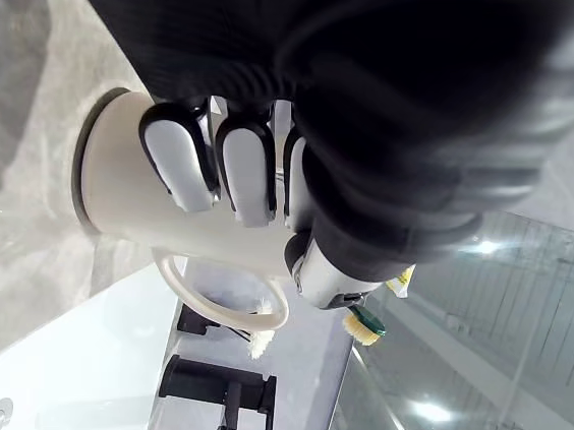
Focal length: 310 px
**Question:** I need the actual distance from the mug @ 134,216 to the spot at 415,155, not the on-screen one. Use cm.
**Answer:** about 17.1 cm

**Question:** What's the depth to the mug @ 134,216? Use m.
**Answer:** about 0.189 m

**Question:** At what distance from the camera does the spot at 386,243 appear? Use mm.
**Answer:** about 81 mm

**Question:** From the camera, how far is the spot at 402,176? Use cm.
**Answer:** about 7.1 cm

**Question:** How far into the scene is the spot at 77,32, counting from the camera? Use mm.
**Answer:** about 157 mm

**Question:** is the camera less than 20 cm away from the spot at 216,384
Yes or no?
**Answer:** no

